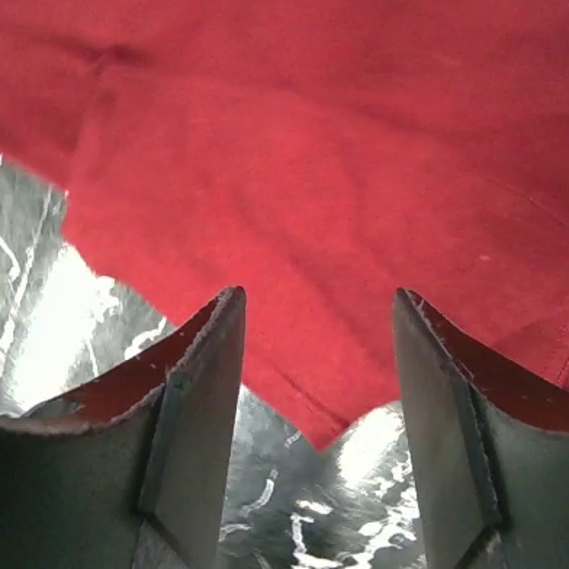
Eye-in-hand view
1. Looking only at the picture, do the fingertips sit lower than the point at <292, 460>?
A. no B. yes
A
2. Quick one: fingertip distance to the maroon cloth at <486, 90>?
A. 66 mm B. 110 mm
B
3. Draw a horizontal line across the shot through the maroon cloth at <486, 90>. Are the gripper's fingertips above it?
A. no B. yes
A
